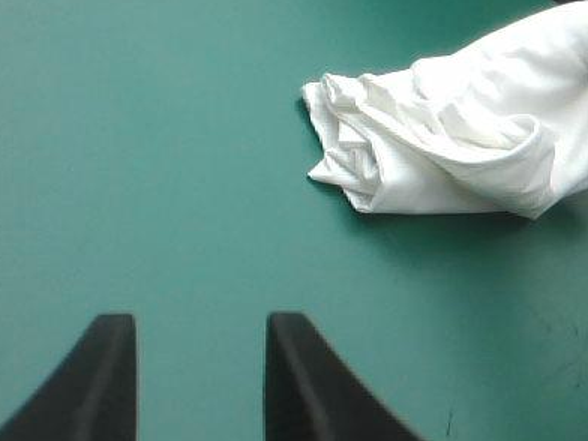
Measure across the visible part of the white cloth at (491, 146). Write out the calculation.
Physical size ≈ 13.9 cm
Endpoints: (463, 48), (511, 211)
Size in pixels = sqrt((511 - 463)^2 + (211 - 48)^2) = 170 px
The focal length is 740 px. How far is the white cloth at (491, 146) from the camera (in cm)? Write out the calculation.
Depth = focal length * physical size / size in pixels = 740 * 13.9 / 170 = 60.5 cm
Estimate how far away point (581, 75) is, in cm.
57.7
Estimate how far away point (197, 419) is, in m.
0.47
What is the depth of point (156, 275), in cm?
52.3
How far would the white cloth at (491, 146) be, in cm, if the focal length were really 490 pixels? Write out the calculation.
Depth = focal length * physical size / size in pixels = 490 * 13.9 / 170 = 40.1 cm
